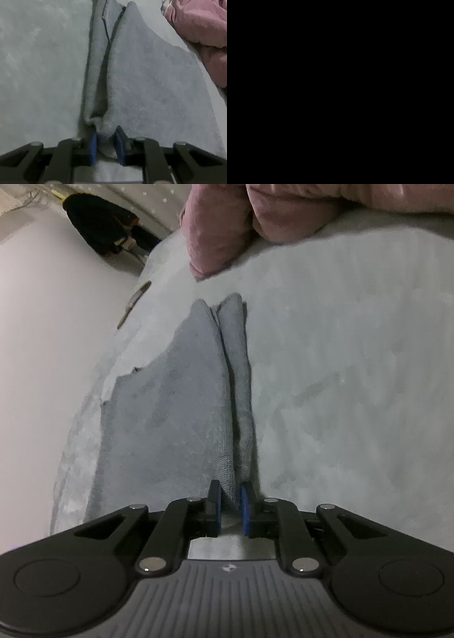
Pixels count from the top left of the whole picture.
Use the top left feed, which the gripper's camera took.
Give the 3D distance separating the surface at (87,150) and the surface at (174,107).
17.5 centimeters.
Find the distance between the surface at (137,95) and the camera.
20.4 centimeters.
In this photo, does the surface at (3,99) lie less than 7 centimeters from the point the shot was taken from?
No.
